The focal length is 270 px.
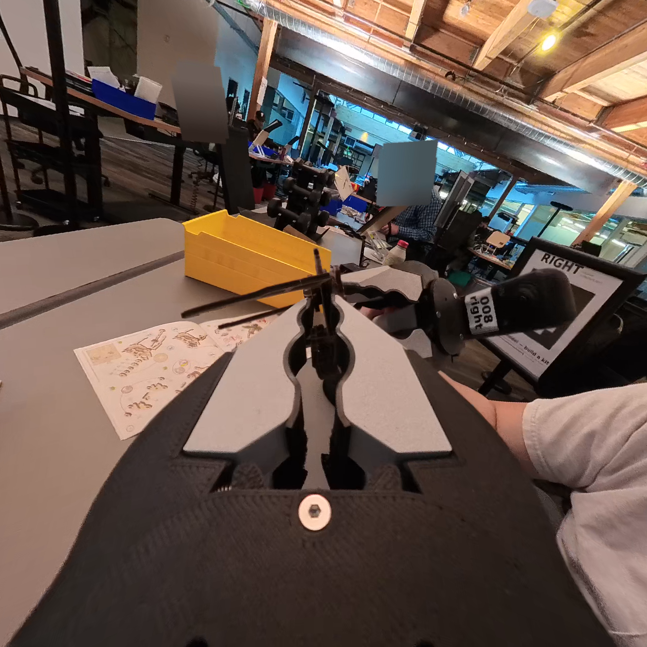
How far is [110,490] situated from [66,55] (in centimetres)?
633.2

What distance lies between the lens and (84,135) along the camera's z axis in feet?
5.850

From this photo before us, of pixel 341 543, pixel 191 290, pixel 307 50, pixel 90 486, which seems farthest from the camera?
pixel 307 50

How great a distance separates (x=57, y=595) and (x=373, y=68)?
21.840 ft

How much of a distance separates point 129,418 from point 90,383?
62 mm

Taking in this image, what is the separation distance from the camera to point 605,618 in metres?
0.243

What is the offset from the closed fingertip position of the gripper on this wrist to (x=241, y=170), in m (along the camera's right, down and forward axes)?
(-0.387, -0.709, 1.129)

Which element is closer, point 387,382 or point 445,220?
point 387,382

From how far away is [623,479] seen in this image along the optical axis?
10.99 inches

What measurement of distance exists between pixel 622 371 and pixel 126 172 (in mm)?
5016

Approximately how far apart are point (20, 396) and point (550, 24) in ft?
19.174

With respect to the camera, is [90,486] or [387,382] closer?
[387,382]

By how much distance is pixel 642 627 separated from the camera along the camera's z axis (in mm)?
218

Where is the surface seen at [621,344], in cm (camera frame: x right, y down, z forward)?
(137.0, 9.8, 124.9)

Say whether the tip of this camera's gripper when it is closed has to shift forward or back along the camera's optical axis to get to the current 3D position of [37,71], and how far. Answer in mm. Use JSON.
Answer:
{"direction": "forward", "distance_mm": 1607}

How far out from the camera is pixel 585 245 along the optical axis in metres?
4.758

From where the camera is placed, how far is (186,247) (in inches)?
19.65

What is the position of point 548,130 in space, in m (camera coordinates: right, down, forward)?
(3.662, -3.141, 4.419)

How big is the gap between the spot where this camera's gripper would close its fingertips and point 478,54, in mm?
6413

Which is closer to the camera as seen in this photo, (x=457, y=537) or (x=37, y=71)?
(x=457, y=537)

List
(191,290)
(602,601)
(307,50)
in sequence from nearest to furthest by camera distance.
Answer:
(602,601), (191,290), (307,50)

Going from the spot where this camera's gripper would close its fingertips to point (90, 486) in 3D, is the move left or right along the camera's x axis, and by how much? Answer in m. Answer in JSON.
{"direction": "left", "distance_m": 0.185}

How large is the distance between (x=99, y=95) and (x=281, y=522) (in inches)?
104.20

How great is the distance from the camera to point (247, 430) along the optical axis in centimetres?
6.9

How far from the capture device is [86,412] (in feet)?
0.855

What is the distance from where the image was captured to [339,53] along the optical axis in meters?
4.786

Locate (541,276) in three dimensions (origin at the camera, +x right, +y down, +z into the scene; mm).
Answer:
(162, -35, 202)
